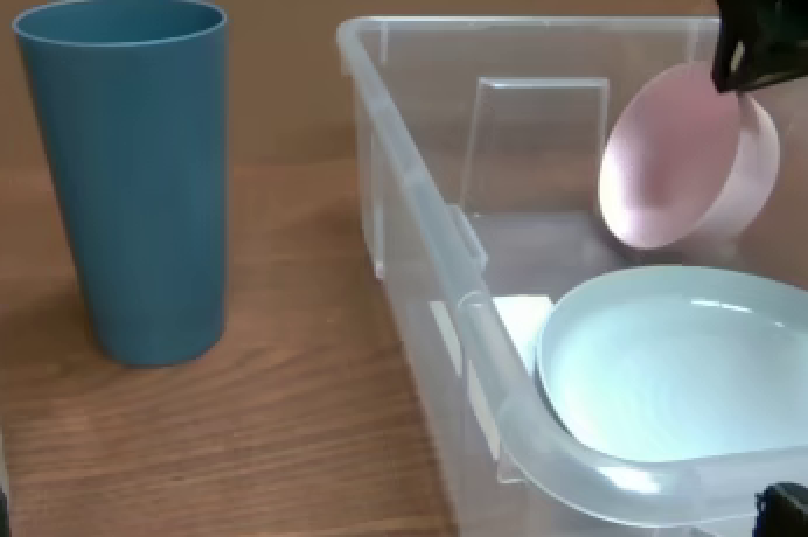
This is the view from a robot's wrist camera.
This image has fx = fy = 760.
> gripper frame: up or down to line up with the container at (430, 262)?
down
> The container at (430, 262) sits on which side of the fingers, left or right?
right
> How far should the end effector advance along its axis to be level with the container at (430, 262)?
137 millimetres
